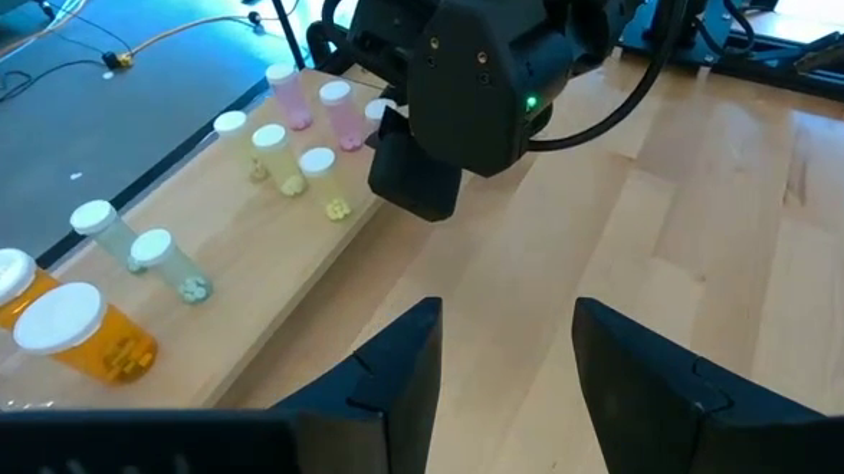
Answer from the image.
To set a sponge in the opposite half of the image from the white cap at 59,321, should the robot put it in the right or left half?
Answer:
Right
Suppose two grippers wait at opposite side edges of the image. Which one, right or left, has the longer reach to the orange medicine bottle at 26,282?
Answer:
Right
